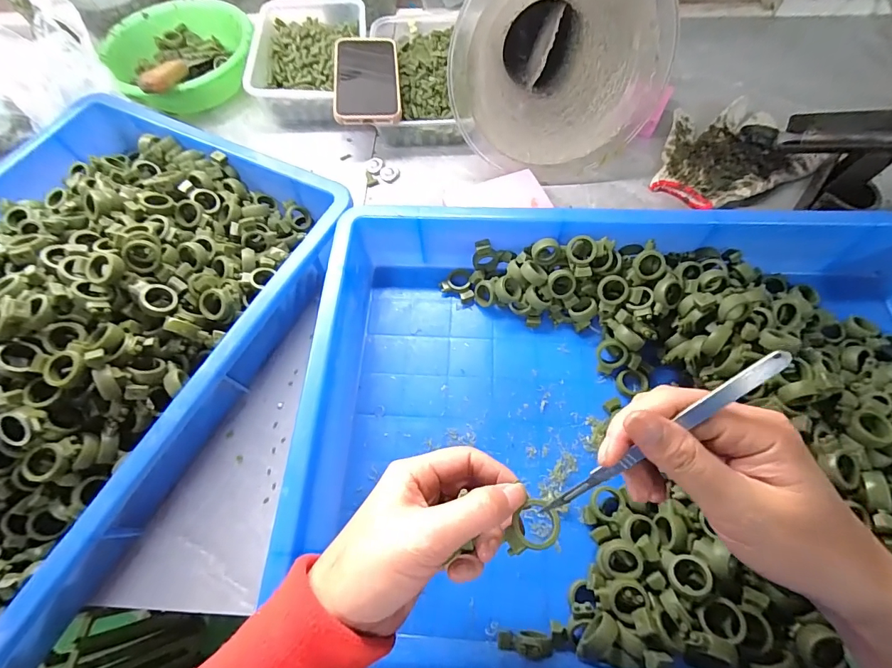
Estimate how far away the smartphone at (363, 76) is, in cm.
51.3
